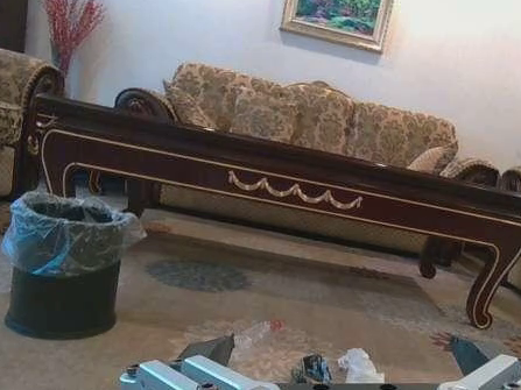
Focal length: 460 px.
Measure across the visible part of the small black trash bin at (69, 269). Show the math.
Physical size ~ 33.3 cm
Opposite edges: (62, 337), (77, 200)
Size in pixels = sqrt((77 - 62)**2 + (337 - 200)**2) = 138 px
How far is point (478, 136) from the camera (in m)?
3.659
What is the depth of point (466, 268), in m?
2.903
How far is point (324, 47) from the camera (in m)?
3.473
